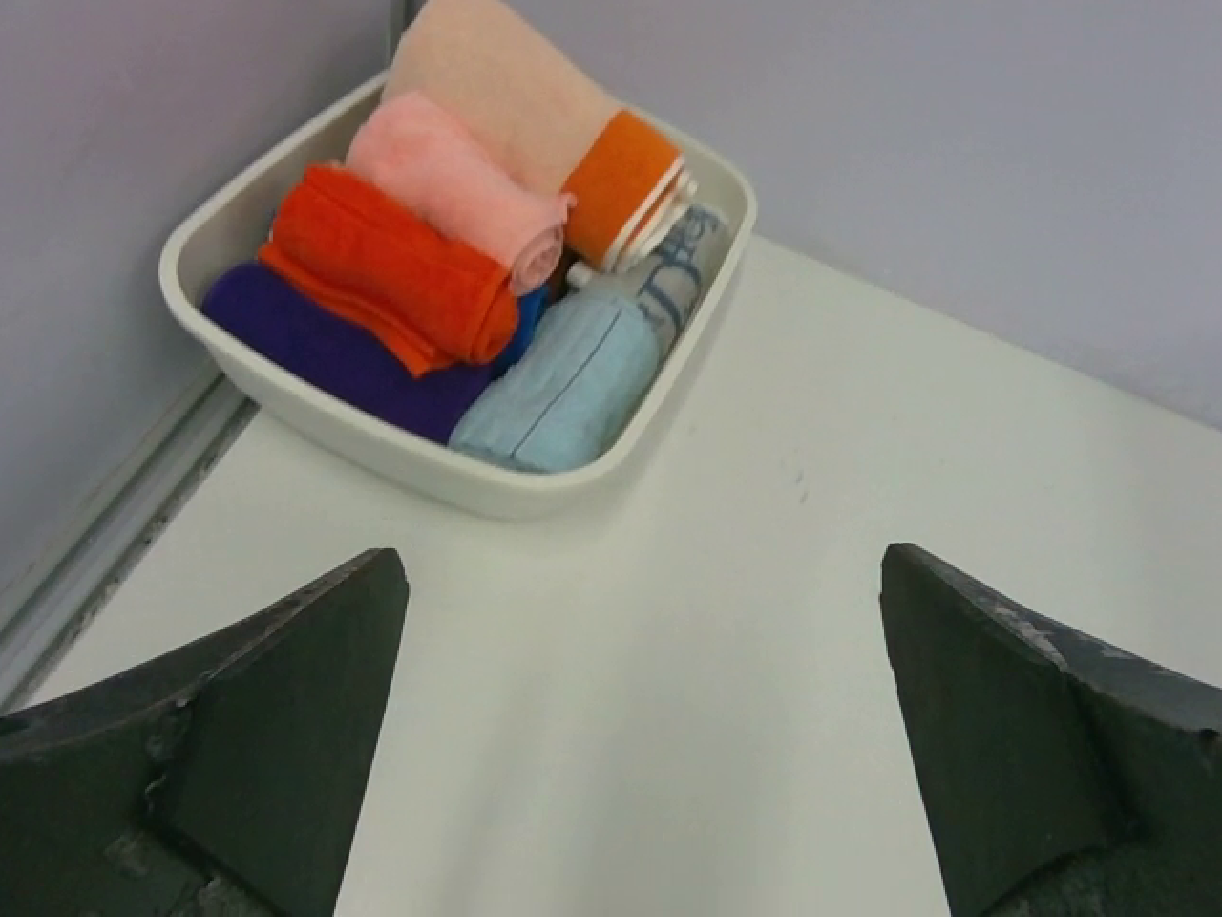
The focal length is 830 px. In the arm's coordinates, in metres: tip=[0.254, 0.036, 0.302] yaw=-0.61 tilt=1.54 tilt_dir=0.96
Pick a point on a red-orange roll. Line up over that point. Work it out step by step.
Red-orange roll: at (394, 268)
Where the gripper would land: (486, 878)
Gap right in the image ≈ -0.090 m
Gap up in the image ≈ 0.270 m
Image right, in the arm's axes = (cos(yaw), sin(yaw)) = (cos(-0.61), sin(-0.61)) = (0.820, -0.573)
Image up, in the arm's axes = (-sin(yaw), cos(yaw)) = (0.573, 0.820)
Move = gap right * image right + gap up * image up = -0.090 * (0.820, -0.573) + 0.270 * (0.573, 0.820) = (0.081, 0.273) m
Goal = tip + move = (0.254, 0.036) + (0.081, 0.273) = (0.335, 0.309) m
Distance to move = sqrt(0.081^2 + 0.273^2) = 0.285 m
Lined up already (within 0.02 m)? 0.285 >= 0.02, so no
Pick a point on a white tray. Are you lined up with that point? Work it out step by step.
White tray: at (384, 455)
Where the gripper would land: (486, 878)
Gap right in the image ≈ -0.079 m
Gap up in the image ≈ 0.186 m
Image right, in the arm's axes = (cos(yaw), sin(yaw)) = (cos(-0.61), sin(-0.61)) = (0.820, -0.573)
Image up, in the arm's axes = (-sin(yaw), cos(yaw)) = (0.573, 0.820)
Move = gap right * image right + gap up * image up = -0.079 * (0.820, -0.573) + 0.186 * (0.573, 0.820) = (0.042, 0.198) m
Goal = tip + move = (0.254, 0.036) + (0.042, 0.198) = (0.296, 0.234) m
Distance to move = sqrt(0.042^2 + 0.198^2) = 0.202 m
Lined up (within 0.02 m)? 0.202 >= 0.02, so no
